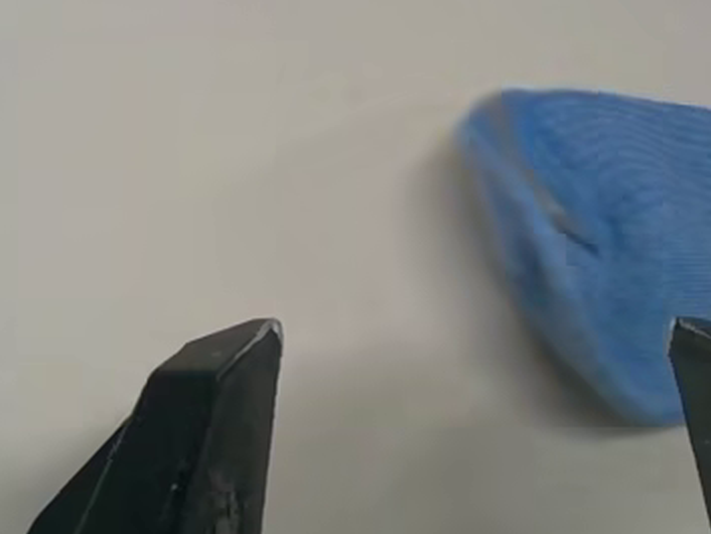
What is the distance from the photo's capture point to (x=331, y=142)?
0.541 feet

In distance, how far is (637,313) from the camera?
0.13 m

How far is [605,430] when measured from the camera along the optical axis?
0.15 metres

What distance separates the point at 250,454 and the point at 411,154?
0.331ft

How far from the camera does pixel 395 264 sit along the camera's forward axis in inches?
6.07

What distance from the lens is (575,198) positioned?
141mm

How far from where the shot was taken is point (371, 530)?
11.6cm

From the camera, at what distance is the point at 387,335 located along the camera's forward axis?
0.14m

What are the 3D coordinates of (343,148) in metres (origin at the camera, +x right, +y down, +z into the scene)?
(-0.002, -0.025, 0.165)

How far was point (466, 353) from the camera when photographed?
149 mm

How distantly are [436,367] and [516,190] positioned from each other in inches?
1.39

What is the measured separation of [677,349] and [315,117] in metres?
0.10

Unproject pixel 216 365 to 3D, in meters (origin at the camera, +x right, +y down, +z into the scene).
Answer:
(-0.013, 0.009, 0.076)

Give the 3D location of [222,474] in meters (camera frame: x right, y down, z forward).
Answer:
(-0.012, 0.018, 0.071)

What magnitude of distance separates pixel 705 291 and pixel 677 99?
0.266 ft

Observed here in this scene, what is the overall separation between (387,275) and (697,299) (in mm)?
58

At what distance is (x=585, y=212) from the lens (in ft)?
0.46
